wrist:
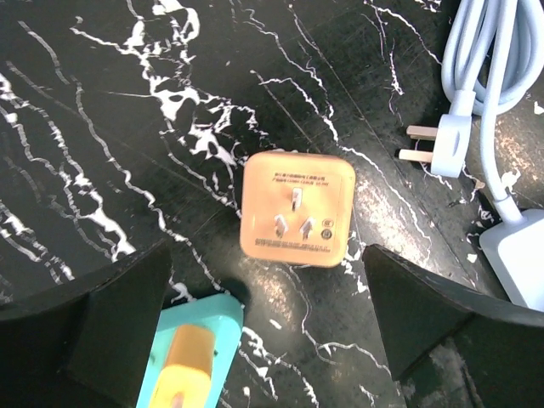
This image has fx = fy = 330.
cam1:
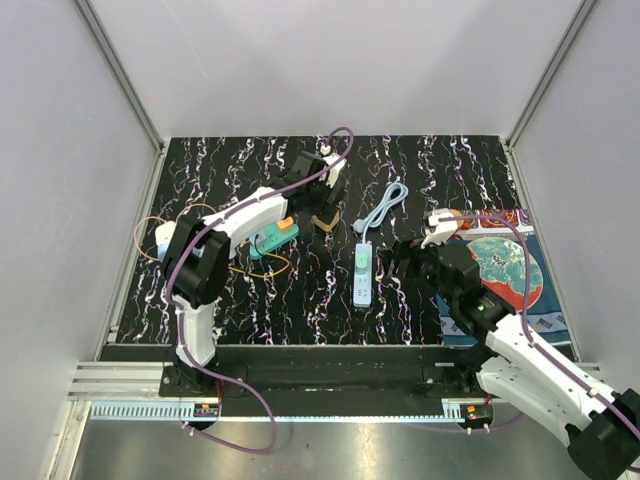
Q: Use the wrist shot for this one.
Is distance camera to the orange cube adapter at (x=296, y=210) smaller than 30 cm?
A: yep
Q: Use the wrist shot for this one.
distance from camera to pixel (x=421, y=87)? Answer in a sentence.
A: The distance from the camera to pixel (x=421, y=87) is 21.2 cm.
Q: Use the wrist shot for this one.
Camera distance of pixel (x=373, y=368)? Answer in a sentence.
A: The distance between the lens and pixel (x=373, y=368) is 23.8 cm.
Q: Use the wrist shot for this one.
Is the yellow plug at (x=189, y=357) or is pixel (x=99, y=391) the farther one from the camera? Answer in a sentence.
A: Comparing the yellow plug at (x=189, y=357) with pixel (x=99, y=391), the object at greater depth is the yellow plug at (x=189, y=357).
